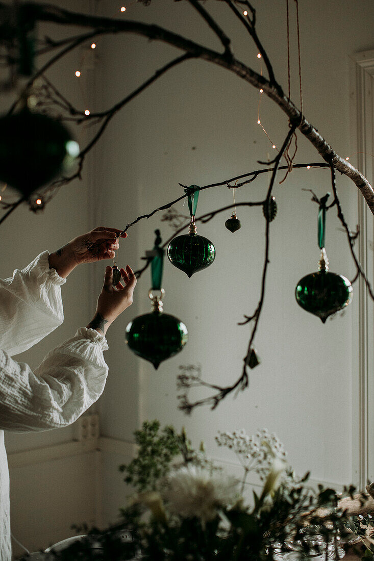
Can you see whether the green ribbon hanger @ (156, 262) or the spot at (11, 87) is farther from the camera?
the green ribbon hanger @ (156, 262)
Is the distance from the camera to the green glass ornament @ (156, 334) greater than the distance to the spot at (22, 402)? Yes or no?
no
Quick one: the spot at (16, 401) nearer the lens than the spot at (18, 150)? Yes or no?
no
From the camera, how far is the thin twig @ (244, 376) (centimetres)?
110.2 centimetres
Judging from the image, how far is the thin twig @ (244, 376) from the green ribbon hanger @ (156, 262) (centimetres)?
20.6 centimetres
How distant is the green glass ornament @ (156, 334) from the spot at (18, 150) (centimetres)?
34.5 centimetres
